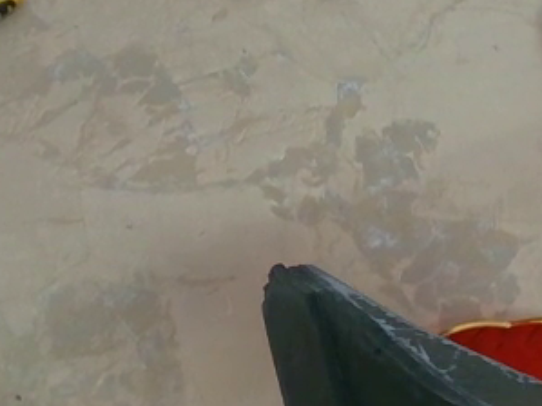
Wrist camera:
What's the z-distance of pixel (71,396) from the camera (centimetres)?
42.7 centimetres

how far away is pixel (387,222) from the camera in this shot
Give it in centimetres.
51.1 centimetres

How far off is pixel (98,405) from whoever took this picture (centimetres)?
43.1 centimetres

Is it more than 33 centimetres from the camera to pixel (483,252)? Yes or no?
yes

